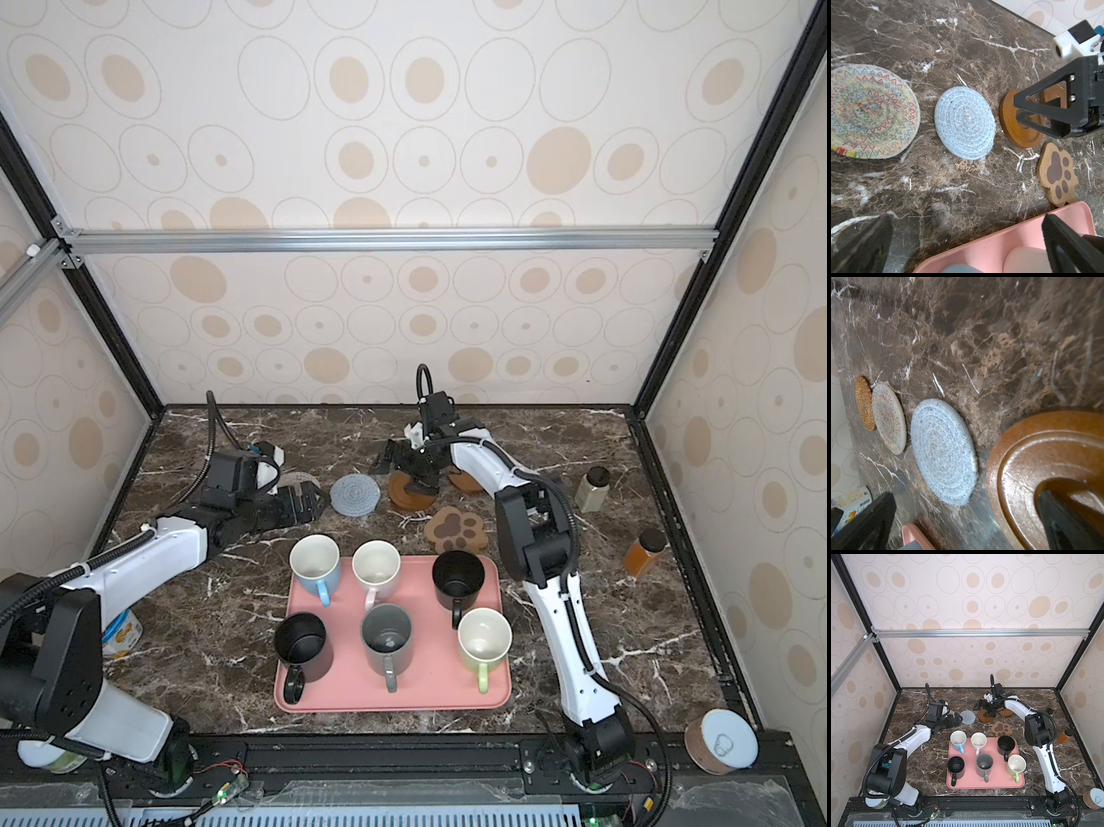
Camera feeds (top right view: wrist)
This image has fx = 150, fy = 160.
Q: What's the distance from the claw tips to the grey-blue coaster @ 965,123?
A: The gap is 15.4cm.
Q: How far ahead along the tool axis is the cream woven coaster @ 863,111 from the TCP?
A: The cream woven coaster @ 863,111: 10.4cm.
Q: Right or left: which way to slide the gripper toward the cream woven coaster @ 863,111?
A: Left, judging by the image.
